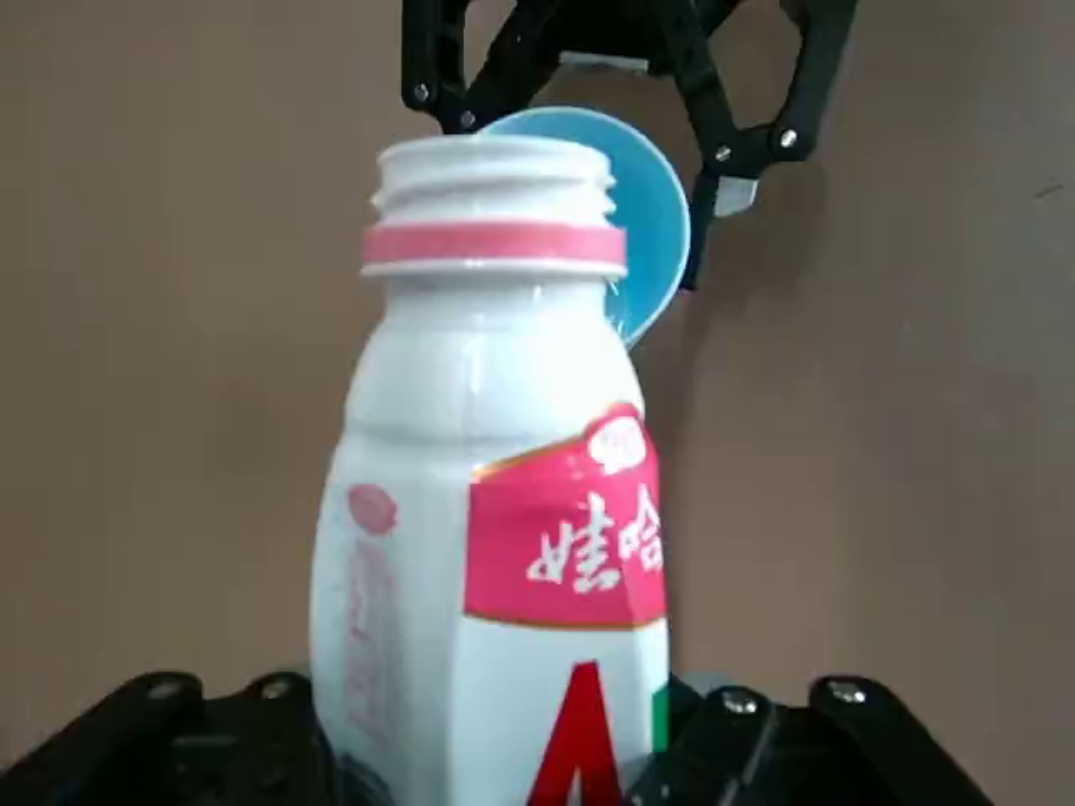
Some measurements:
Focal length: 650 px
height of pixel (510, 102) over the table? Its height is 6.5 cm.
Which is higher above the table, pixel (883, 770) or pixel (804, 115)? It's pixel (883, 770).
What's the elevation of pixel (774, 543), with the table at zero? It's 0.0 cm up.
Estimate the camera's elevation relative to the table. It's 25.3 cm up.
